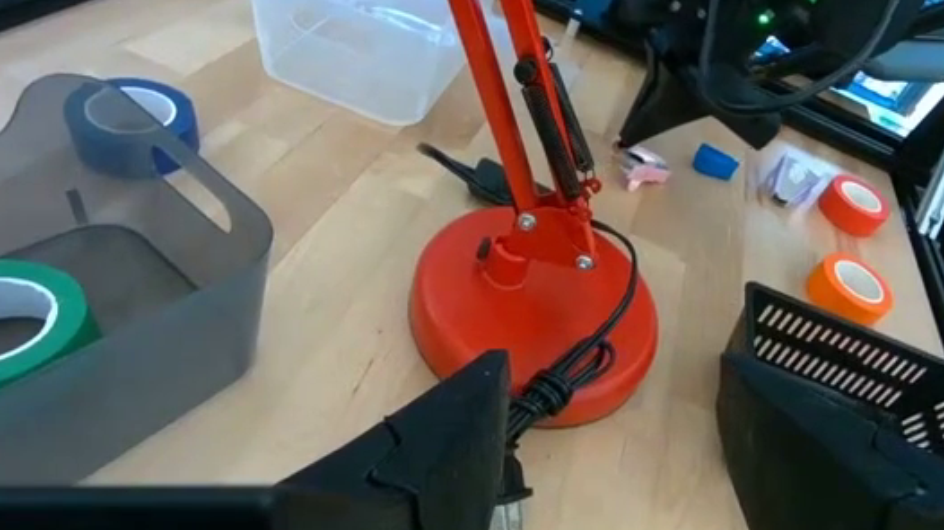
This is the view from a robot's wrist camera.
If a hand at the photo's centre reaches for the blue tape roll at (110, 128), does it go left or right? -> Left.
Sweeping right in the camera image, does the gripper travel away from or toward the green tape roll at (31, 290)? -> Away from.
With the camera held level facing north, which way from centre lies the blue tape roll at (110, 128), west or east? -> West.
